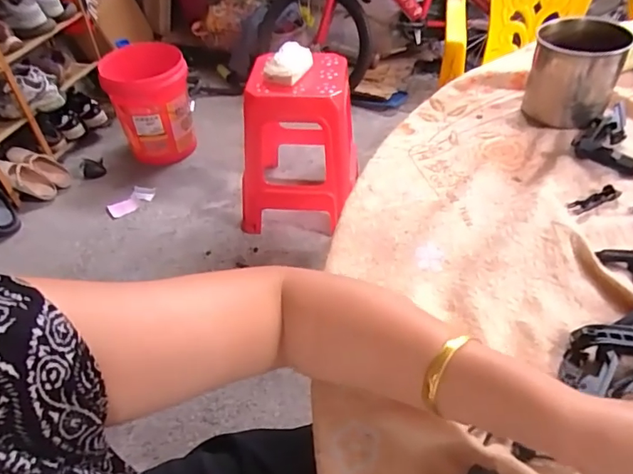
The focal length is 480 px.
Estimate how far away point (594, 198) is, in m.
0.464
